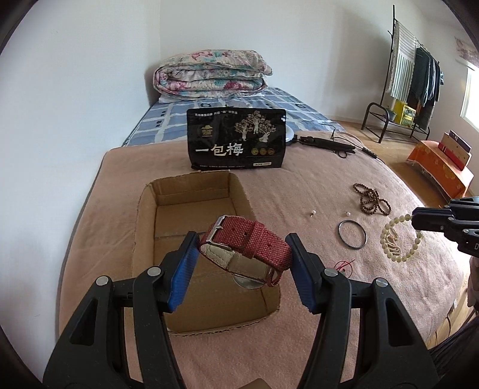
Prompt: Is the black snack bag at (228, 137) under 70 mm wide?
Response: No

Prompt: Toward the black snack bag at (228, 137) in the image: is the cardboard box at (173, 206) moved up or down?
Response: Up

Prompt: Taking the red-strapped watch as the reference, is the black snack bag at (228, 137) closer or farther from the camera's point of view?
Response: Farther

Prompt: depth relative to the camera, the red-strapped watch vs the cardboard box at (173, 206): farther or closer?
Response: Closer

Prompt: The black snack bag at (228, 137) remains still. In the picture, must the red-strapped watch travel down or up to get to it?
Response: Up

